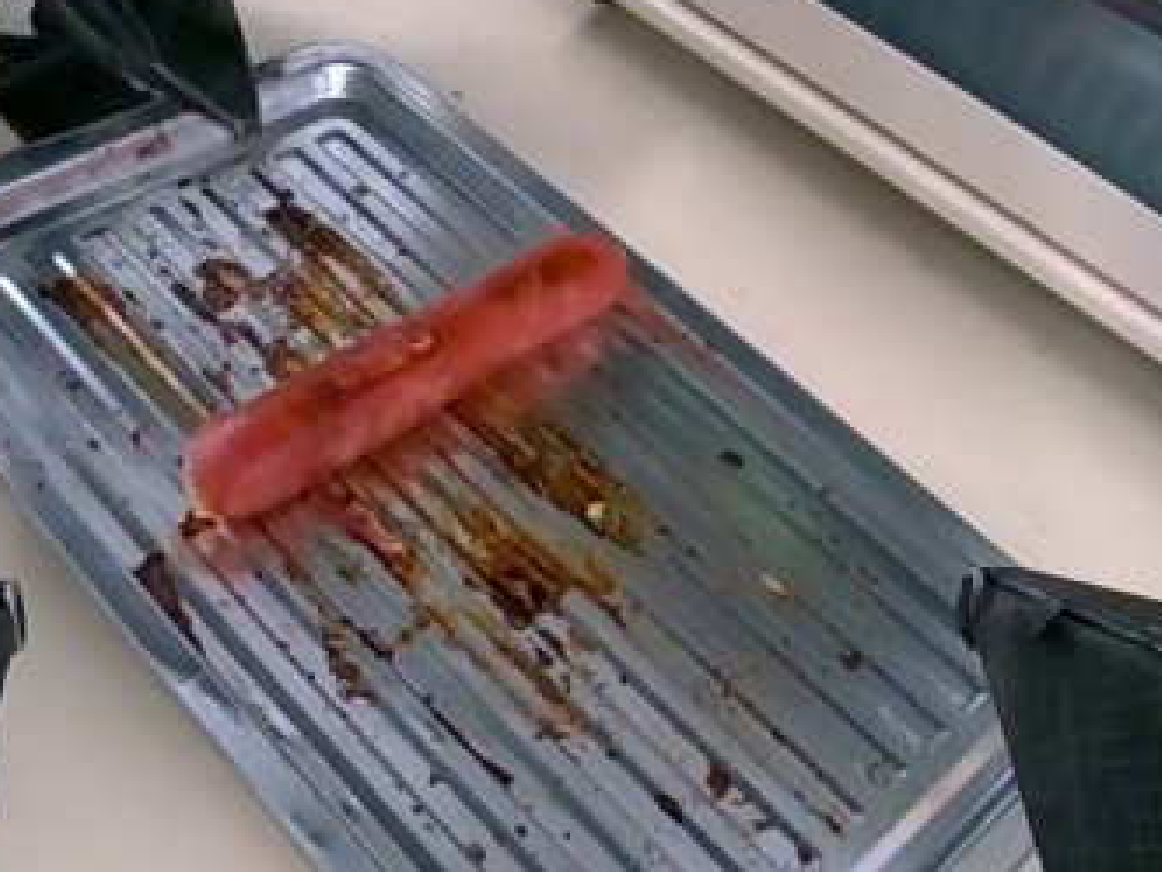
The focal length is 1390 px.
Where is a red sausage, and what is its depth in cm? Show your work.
Pixel: (260, 457)
Edge pixels: (382, 330), (429, 416)
Span in the image = sqrt((429 - 382)^2 + (416 - 330)^2) = 98 px
True span ≈ 2.0 cm
Depth = focal length * true span / span in the image = 1390 * 2.0 / 98 = 28.4 cm
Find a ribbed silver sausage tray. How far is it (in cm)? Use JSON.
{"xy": [610, 702], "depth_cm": 25.5}
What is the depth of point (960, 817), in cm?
24.4
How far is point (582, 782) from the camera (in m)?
0.244
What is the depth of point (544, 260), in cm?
30.5
